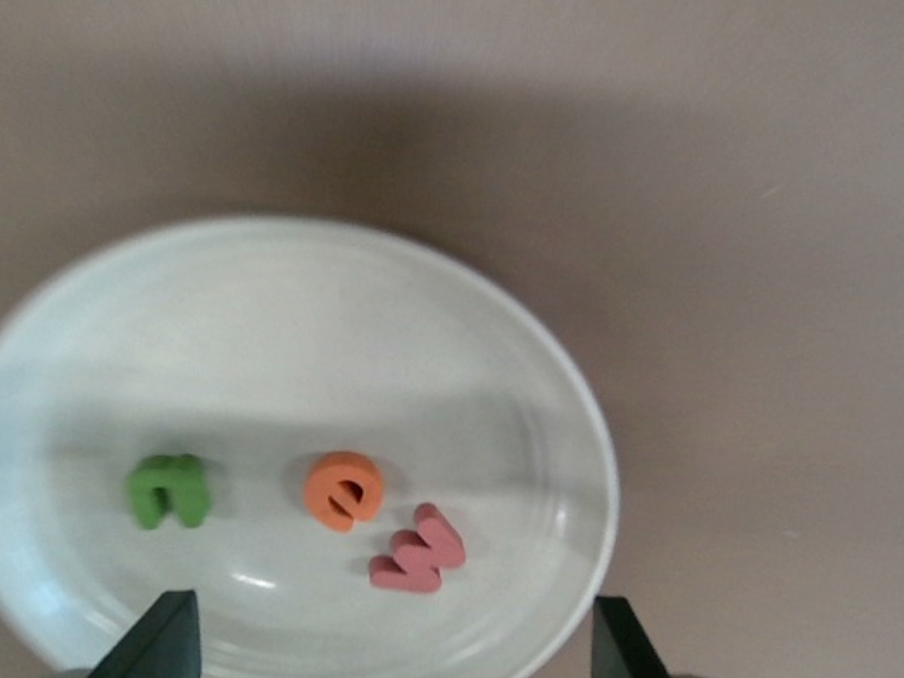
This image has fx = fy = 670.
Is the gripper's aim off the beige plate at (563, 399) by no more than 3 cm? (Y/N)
N
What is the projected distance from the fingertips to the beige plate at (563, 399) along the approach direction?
Around 42 mm to go.
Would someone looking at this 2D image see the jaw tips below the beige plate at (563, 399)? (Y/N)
Y.
